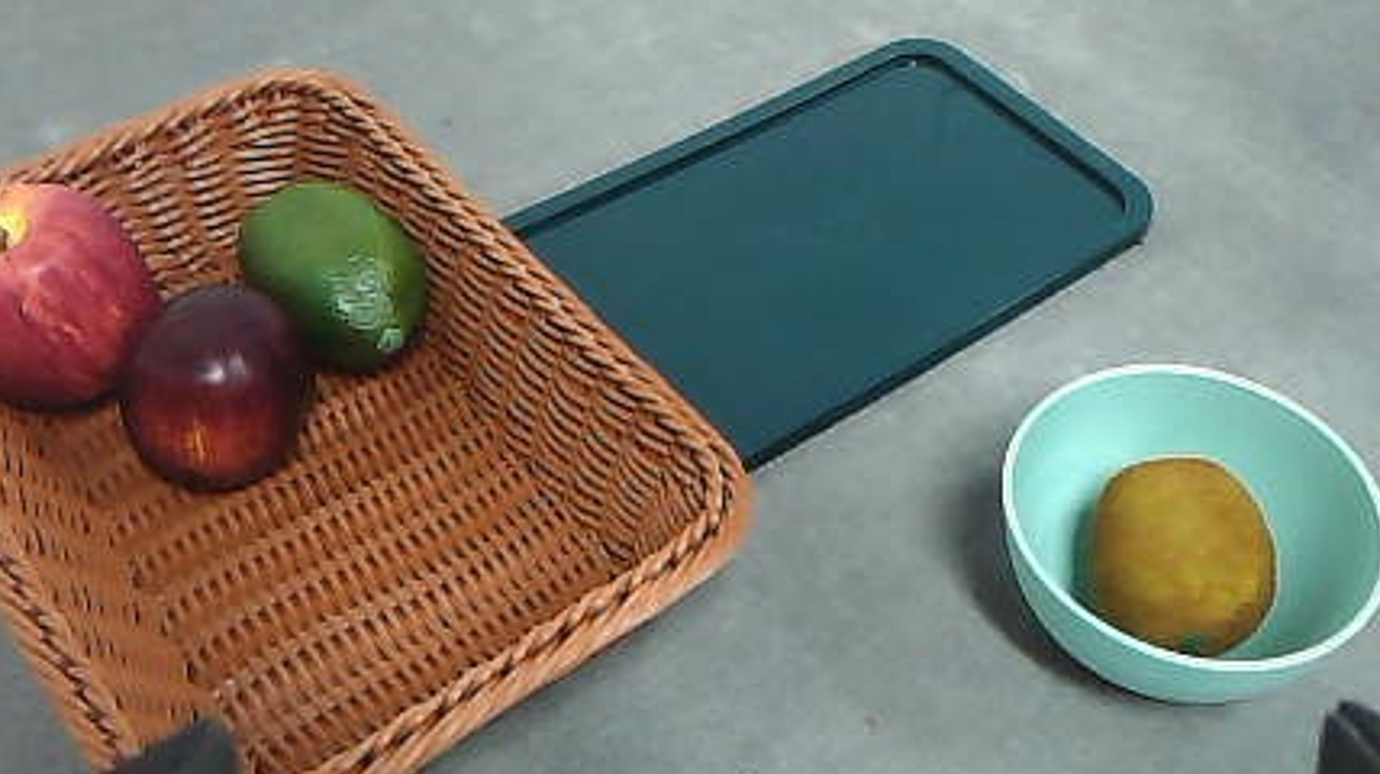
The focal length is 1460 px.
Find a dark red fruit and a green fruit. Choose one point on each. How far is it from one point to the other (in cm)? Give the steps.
Dark red fruit: at (217, 382), depth ≈ 46.9 cm
Green fruit: at (336, 269), depth ≈ 50.6 cm
Offset across the image ≈ 4.8 cm
Depth offset = 50.6 - 46.9 = 3.7 cm
Straight-line distance = √(offset across the image² + depth offset²) = √(4.8² + 3.7²) = 6.1 cm
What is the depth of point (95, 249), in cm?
48.9
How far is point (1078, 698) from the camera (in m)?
0.476
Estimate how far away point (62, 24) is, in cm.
69.5
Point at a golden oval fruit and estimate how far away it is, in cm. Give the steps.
Pixel: (1178, 549)
Edge pixels: (1152, 644), (1217, 461)
Apparent span = √((1217 - 1152)² + (644 - 461)²) = 194 px
True span ≈ 6.5 cm
Distance from the camera = focal length × true span / apparent span = 1460 × 6.5 / 194 = 48.9 cm
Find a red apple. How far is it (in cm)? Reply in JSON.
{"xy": [33, 288], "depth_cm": 47.6}
